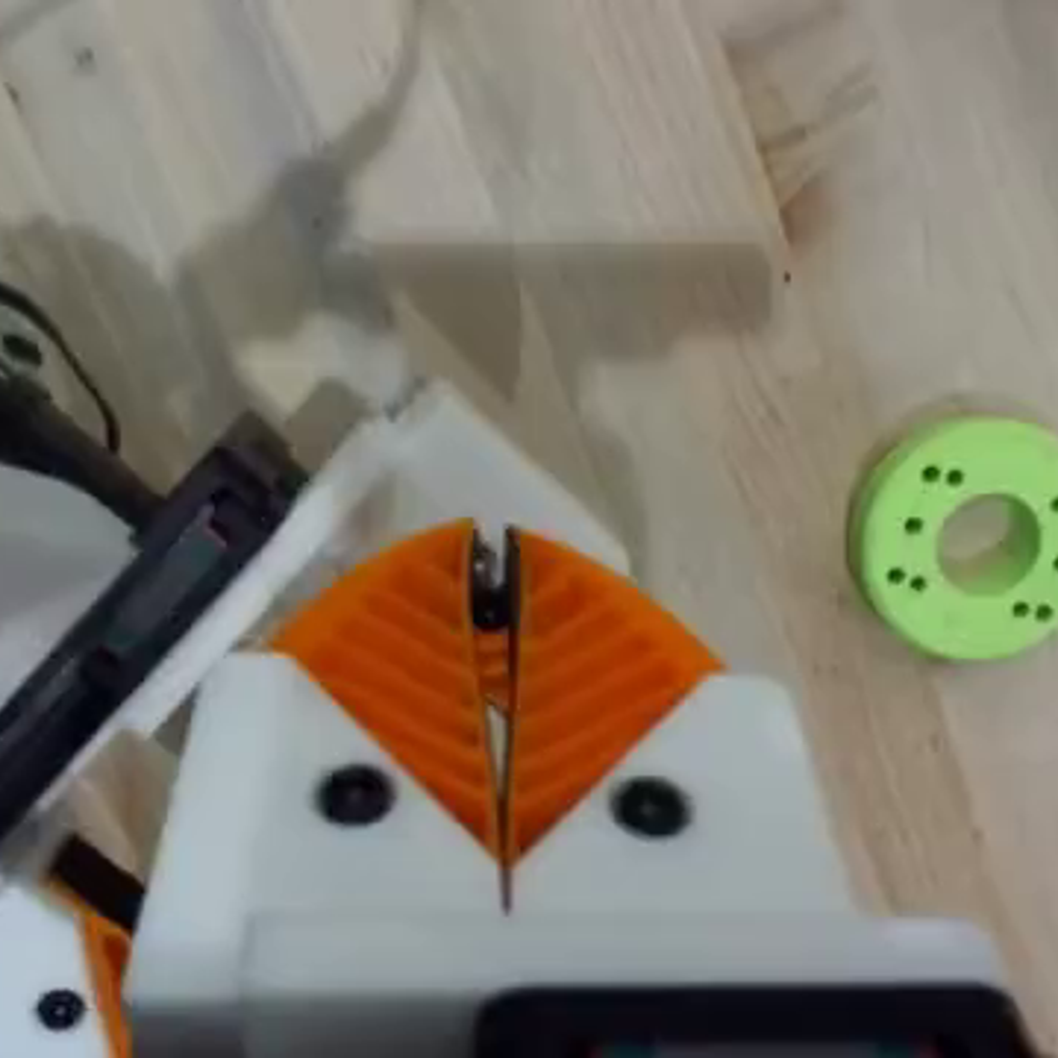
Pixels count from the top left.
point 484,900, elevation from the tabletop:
30 centimeters
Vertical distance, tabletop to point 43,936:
18 centimeters
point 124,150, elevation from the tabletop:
0 centimeters
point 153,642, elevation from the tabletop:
20 centimeters
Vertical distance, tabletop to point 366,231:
0 centimeters
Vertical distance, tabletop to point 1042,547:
2 centimeters
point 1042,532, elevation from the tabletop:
2 centimeters
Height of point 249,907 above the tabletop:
30 centimeters
